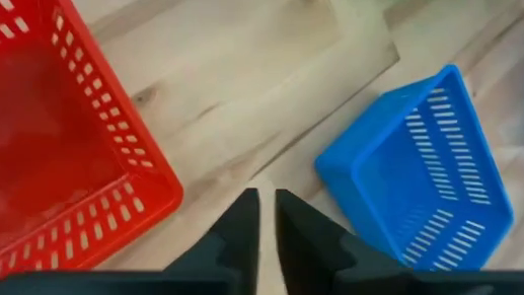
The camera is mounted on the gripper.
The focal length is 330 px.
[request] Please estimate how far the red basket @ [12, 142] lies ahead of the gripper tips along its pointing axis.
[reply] ~0.062 m
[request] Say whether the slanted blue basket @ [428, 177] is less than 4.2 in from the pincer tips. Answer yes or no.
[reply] no
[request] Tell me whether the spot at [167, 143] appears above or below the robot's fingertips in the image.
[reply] above
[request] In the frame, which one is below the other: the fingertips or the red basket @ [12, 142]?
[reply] the fingertips
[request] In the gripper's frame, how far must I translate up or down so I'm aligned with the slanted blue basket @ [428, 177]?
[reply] 0.076 m down
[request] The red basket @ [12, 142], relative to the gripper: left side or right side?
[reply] left
